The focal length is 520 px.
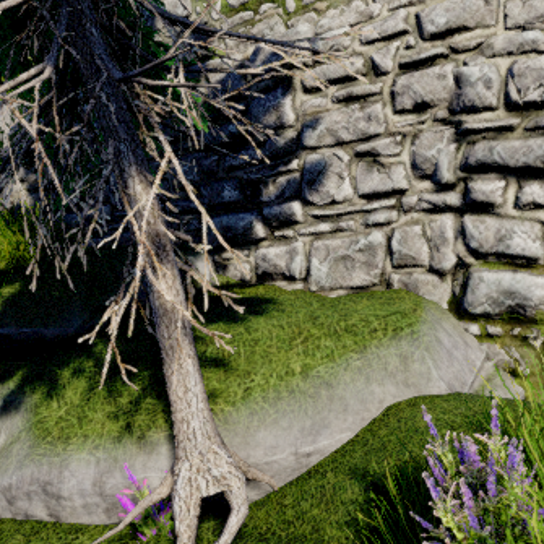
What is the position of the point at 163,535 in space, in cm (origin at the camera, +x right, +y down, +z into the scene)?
(-81, 198, 391)

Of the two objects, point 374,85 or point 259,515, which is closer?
point 259,515

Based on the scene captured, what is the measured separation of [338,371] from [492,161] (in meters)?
2.44

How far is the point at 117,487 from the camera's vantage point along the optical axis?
400 centimetres

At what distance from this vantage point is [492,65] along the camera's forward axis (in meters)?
4.85

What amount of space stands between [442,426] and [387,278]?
7.24 feet

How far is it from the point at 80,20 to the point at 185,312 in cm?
189

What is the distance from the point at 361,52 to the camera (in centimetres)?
558

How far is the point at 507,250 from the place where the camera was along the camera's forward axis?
4.79 meters

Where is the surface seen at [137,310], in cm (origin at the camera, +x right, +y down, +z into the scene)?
(-149, 44, 583)

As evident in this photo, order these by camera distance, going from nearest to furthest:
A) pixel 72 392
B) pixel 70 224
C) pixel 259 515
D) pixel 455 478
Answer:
1. pixel 455 478
2. pixel 259 515
3. pixel 72 392
4. pixel 70 224

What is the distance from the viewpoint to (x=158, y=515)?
3.86m

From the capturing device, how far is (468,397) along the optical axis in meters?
4.04

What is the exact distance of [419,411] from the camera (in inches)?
152

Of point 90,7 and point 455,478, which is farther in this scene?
point 90,7

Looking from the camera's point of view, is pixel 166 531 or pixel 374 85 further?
pixel 374 85

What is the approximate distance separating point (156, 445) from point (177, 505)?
2.94 ft

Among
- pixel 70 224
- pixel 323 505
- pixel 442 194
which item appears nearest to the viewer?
pixel 323 505

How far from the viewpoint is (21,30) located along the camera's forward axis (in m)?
4.02

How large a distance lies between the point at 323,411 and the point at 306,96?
3.59 m

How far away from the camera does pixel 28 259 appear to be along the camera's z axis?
21.4ft

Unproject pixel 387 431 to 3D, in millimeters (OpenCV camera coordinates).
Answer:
(855, 1174, 3808)

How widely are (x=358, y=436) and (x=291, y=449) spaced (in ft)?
1.71
